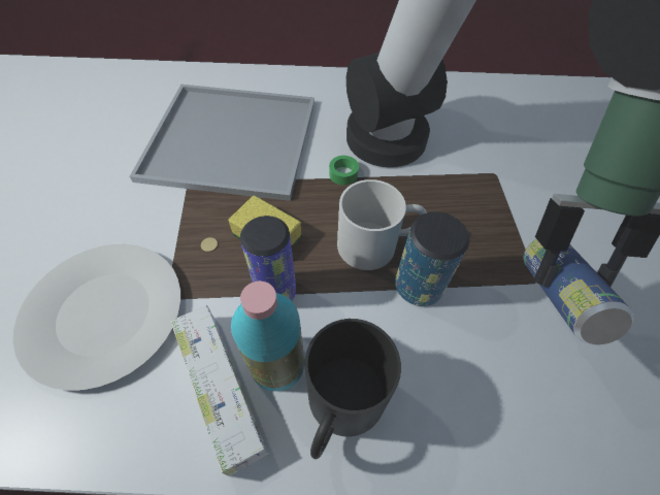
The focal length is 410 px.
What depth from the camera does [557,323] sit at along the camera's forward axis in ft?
1.73

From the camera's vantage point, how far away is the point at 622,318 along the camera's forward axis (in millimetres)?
378

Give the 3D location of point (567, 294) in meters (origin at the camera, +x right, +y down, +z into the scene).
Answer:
(0.236, 0.047, 0.407)

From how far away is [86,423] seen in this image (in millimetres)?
454

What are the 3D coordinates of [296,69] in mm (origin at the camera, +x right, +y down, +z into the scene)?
(-68, -358, 826)

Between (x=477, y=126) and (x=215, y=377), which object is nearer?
(x=215, y=377)

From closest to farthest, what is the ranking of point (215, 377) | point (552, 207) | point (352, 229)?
1. point (552, 207)
2. point (215, 377)
3. point (352, 229)

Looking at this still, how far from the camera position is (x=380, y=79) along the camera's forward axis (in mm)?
565

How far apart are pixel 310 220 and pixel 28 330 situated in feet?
1.26

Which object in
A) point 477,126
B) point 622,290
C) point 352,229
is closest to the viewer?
point 352,229

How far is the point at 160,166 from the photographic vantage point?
2.190ft

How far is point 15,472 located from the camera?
427 mm

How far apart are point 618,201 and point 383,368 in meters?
0.28

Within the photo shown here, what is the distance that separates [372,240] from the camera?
0.51 m

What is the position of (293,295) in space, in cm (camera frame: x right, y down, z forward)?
(-4.7, 6.2, 53.1)

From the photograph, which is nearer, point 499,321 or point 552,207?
point 552,207

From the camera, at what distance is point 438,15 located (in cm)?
45.1

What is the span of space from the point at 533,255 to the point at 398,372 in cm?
22.6

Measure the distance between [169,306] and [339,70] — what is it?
57.4 centimetres

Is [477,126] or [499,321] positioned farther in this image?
[477,126]

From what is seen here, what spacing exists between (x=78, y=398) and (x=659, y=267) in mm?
772

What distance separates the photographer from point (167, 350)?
19.74 inches

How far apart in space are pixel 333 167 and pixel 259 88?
0.27 m
